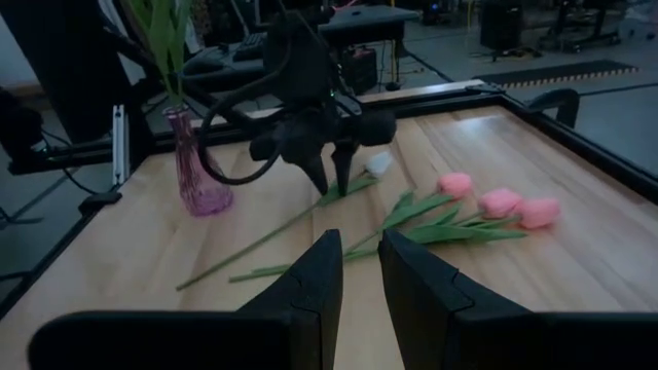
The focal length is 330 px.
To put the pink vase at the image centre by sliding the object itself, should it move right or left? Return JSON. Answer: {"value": "right"}
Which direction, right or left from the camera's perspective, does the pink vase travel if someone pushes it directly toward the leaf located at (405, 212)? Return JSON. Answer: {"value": "right"}
